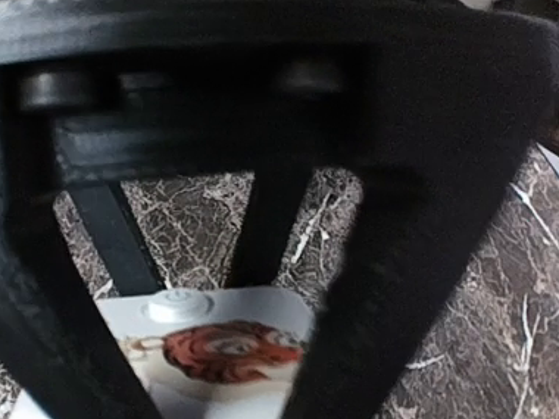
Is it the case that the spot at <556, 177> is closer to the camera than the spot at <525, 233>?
No.
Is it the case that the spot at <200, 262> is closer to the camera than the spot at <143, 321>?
No.
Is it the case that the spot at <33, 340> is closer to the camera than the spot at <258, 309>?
Yes.
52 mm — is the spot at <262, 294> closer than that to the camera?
No.
